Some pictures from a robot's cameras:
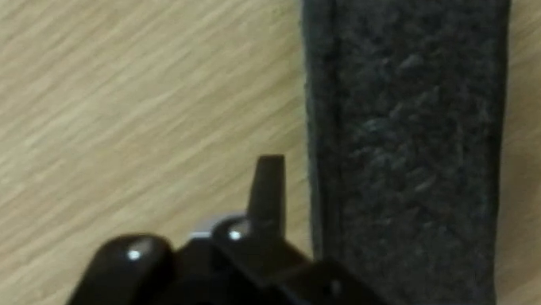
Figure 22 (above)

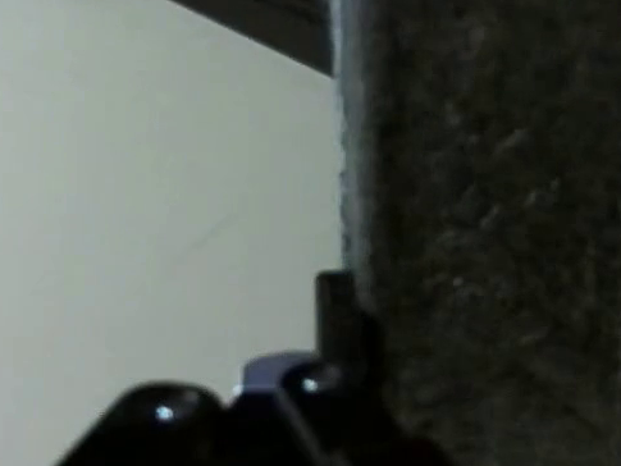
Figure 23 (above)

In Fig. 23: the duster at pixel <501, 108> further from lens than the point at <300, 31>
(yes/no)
No.
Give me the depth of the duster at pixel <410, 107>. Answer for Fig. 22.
Somewhere near 14.2cm.
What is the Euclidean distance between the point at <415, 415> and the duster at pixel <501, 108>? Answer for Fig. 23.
My estimate is 5.1cm.
